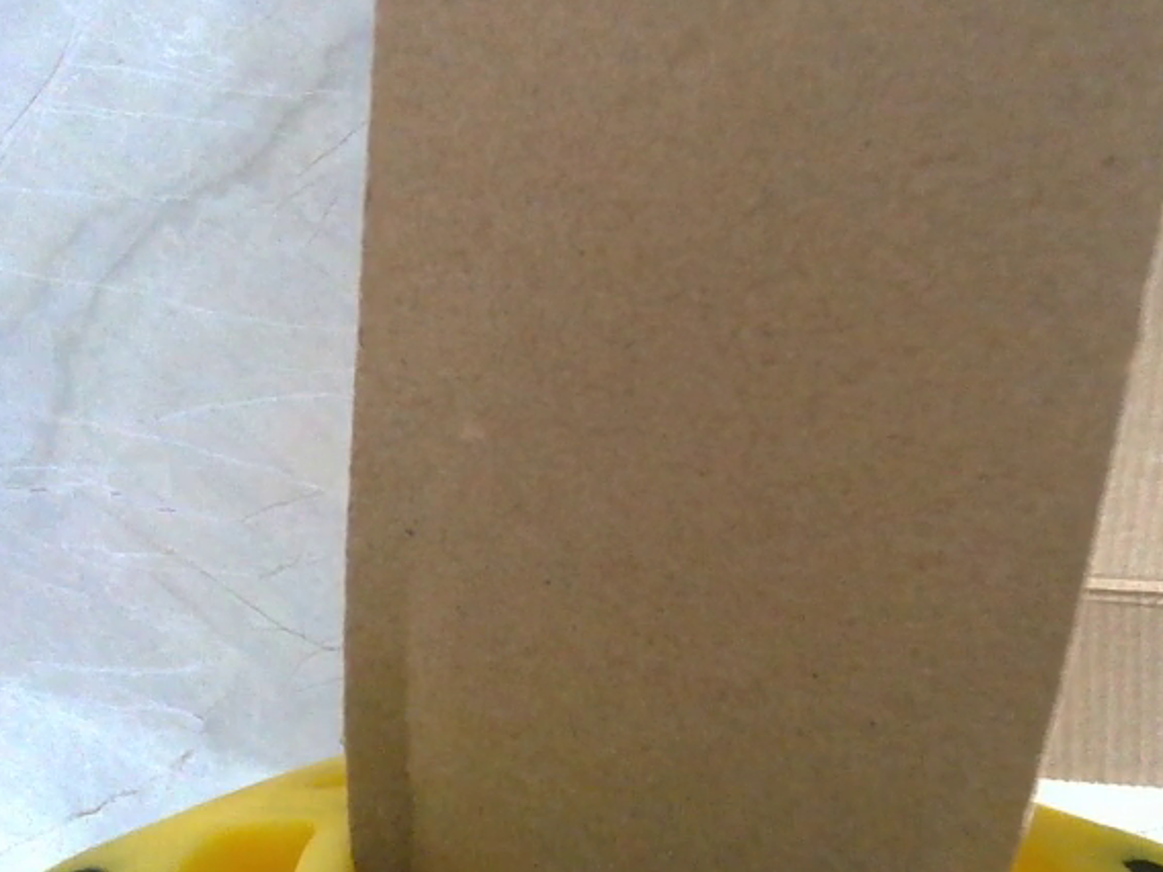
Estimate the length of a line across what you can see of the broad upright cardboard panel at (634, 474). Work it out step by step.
True span ~ 4.7 cm
Endpoints: (353, 474), (1106, 474)
Apparent span = 1106 - 353 = 753 px
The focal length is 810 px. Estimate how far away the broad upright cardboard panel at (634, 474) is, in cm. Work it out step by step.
Distance = focal length * true span / apparent span = 810 * 4.7 / 753 = 5.1 cm
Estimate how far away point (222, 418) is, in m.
0.219
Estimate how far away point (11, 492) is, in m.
0.229
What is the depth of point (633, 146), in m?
0.048
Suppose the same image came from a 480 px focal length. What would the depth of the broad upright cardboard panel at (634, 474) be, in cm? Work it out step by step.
Distance = focal length * true span / apparent span = 480 * 4.7 / 753 = 3.0 cm
